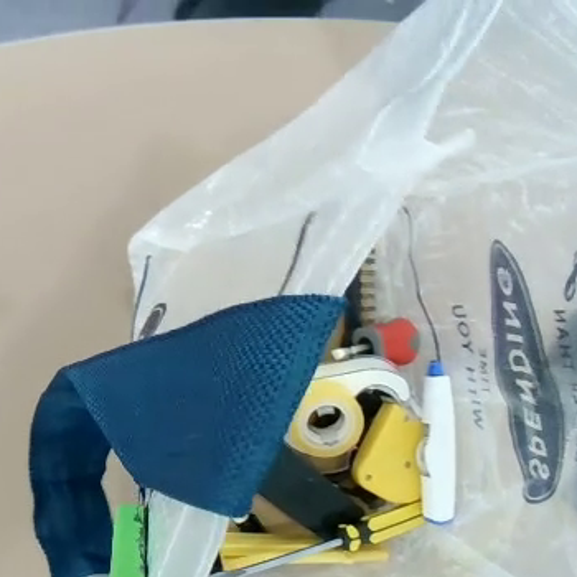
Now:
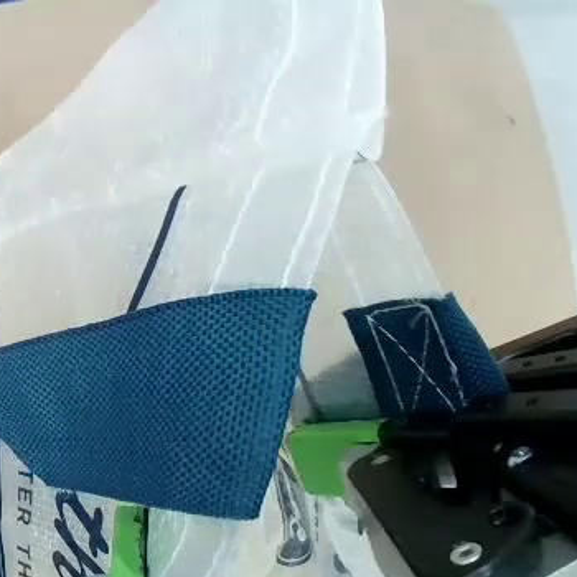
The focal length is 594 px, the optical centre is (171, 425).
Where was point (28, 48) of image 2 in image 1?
[289, 53]
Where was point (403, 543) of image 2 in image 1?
on the gripper
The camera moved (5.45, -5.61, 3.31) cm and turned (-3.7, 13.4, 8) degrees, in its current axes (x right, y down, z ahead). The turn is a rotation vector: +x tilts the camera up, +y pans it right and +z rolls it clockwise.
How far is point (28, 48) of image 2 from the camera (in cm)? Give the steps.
Same point in image 1: (289, 53)
Lens distortion: too large to triangulate
Depth ≈ 33.5 cm
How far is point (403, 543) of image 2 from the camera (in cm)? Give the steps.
Same point in image 1: it moves with the camera, so can't triangulate
Depth ≈ 8.7 cm
